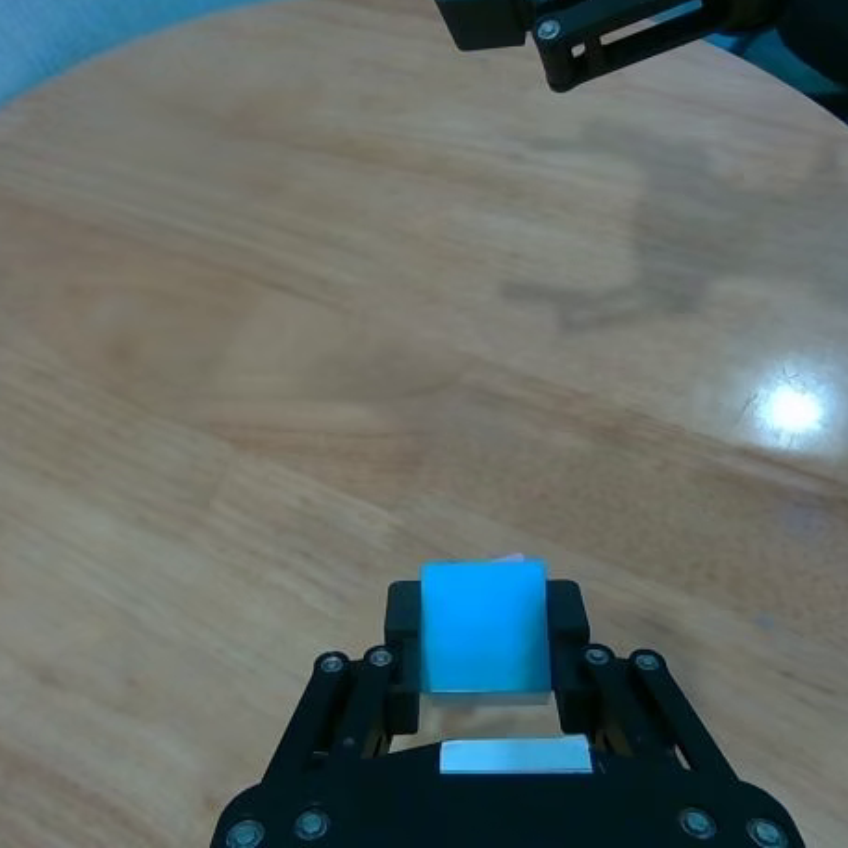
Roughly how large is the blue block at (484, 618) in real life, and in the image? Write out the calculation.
Actual size ~ 2.9 cm
Edge pixels: (483, 562), (486, 692)
Size in pixels = sqrt((486 - 483)**2 + (692 - 562)**2) = 130 px
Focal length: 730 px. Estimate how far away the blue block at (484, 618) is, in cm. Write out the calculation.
Distance from the camera = focal length * actual size / size in pixels = 730 * 2.9 / 130 = 16.3 cm
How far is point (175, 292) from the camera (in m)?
0.347
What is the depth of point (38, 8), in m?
0.417
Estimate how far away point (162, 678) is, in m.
0.265
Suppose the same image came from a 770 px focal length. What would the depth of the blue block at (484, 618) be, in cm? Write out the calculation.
Distance from the camera = focal length * actual size / size in pixels = 770 * 2.9 / 130 = 17.2 cm
